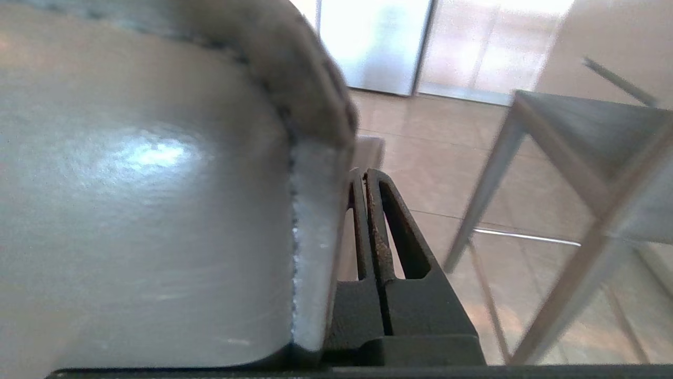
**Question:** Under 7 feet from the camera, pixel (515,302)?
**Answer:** yes

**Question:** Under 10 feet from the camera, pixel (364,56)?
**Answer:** yes

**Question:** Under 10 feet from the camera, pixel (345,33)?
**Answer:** yes

